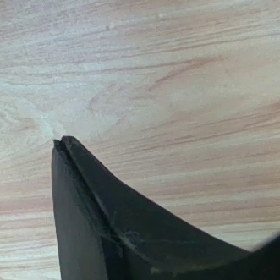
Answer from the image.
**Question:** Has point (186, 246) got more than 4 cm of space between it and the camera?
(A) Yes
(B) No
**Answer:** A

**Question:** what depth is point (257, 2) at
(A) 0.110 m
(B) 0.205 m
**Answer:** B

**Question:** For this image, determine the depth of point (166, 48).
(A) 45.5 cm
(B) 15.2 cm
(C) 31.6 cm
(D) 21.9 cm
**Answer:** D

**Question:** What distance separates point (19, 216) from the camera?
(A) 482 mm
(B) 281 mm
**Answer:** B

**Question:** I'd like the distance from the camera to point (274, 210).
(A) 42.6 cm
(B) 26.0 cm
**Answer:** B

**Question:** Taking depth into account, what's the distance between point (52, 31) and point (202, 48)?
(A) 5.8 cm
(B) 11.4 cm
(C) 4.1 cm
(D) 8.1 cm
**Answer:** A

